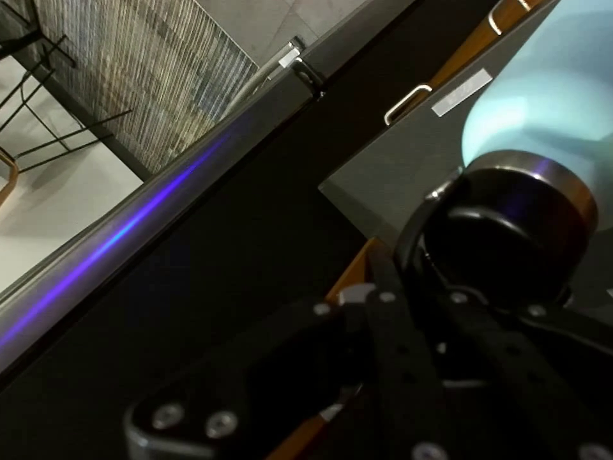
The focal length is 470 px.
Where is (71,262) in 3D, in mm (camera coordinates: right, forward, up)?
(-294, 592, -40)

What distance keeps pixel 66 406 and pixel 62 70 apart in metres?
2.871

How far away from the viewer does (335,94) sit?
80.9 centimetres

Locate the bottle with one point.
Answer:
(601,108)

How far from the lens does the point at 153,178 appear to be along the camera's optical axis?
2.209 ft

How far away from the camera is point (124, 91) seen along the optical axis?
258.9cm

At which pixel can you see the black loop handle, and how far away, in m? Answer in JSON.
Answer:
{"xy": [416, 229], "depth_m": 0.157}

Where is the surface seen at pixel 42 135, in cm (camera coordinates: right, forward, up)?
(-158.6, 284.8, 56.7)

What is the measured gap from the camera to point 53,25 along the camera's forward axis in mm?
2583

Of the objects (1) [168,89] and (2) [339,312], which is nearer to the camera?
(2) [339,312]

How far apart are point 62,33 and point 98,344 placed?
2.569 meters

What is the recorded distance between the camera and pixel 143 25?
2.088 meters

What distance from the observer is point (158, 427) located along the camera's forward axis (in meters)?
0.082

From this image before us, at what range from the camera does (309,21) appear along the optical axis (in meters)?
1.546

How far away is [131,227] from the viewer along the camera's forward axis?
626 mm

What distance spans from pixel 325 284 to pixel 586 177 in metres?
0.550

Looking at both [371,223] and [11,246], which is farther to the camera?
[11,246]

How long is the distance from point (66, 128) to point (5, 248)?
33.96 inches

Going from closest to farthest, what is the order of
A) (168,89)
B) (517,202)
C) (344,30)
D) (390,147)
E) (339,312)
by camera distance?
(339,312) < (517,202) < (390,147) < (344,30) < (168,89)
